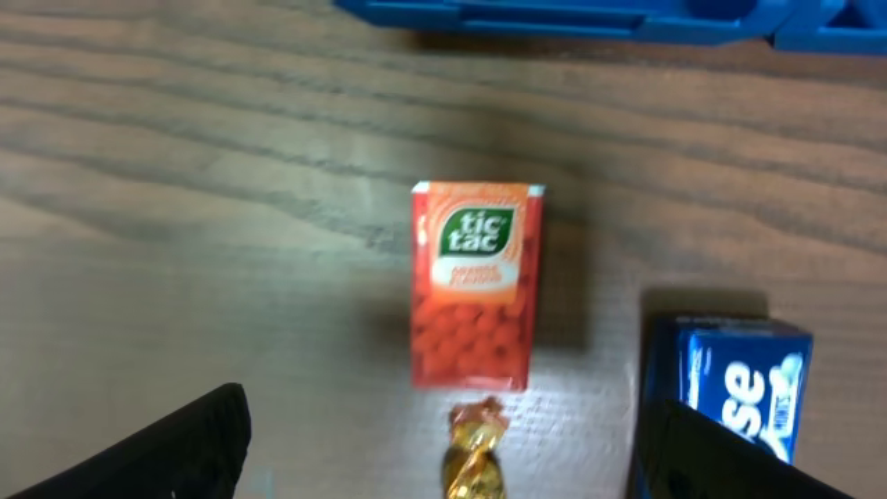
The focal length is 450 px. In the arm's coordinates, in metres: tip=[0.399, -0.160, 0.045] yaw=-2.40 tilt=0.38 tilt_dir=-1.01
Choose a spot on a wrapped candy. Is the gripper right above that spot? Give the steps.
Wrapped candy: at (473, 451)
Going straight down, the gripper lands at: (433, 354)
Error right in the image: about 0.014 m
Error up in the image: about -0.036 m
Image right, in the arm's axes = (cos(yaw), sin(yaw)) = (cos(-2.40), sin(-2.40)) = (-0.737, -0.675)
Image up, in the arm's axes = (-sin(yaw), cos(yaw)) = (0.675, -0.737)
Move = error right * image right + error up * image up = 0.014 * (-0.737, -0.675) + (-0.036) * (0.675, -0.737) = (-0.035, 0.017) m
Goal = tip + move = (0.399, -0.160) + (-0.035, 0.017) = (0.364, -0.143) m
Length of the move = sqrt((-0.035)^2 + 0.017^2) = 0.039 m
Lined up (within 0.02 m)? 0.039 >= 0.02, so no
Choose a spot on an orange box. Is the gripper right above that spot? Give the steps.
Orange box: at (476, 283)
Going straight down, the gripper lands at: (433, 354)
Error right in the image: about 0.012 m
Error up in the image: about 0.024 m
Image right, in the arm's axes = (cos(yaw), sin(yaw)) = (cos(-2.40), sin(-2.40)) = (-0.737, -0.675)
Image up, in the arm's axes = (-sin(yaw), cos(yaw)) = (0.675, -0.737)
Move = error right * image right + error up * image up = 0.012 * (-0.737, -0.675) + 0.024 * (0.675, -0.737) = (0.007, -0.026) m
Goal = tip + move = (0.399, -0.160) + (0.007, -0.026) = (0.406, -0.186) m
Length of the move = sqrt(0.007^2 + (-0.026)^2) = 0.027 m
Lined up (within 0.02 m)? 0.027 >= 0.02, so no
